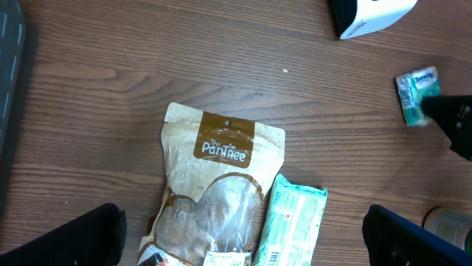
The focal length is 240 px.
- Tell me whether the teal packet @ (297, 204) is left or right of the end effector. Reply in plain English.
- My answer: right.
- how far forward along the gripper's axis is the teal packet @ (297, 204) relative to the finger tips
Reply in plain English.
- Still 6.4 in.
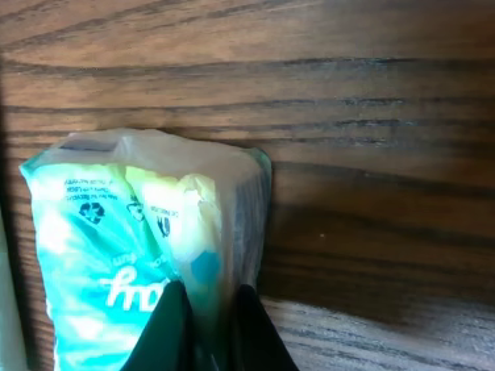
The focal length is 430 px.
- Tell me whether the tissue packet @ (152, 199) is left or right of the end effector. Reply in plain English.
- My answer: left.
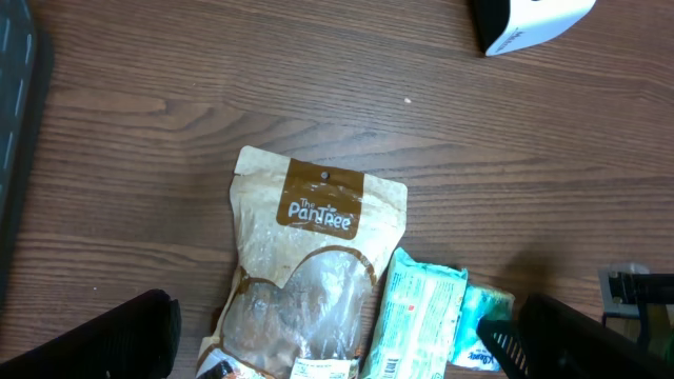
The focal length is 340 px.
- Tell me whether the brown Pan Tree pouch is left or right of the end effector. Reply in plain English.
- My answer: left.
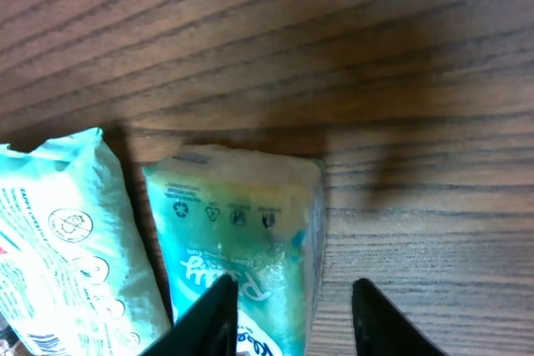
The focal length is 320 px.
- Tell me whether the teal packet @ (237, 198) is left or right of the end effector. Reply in plain English.
- My answer: left.
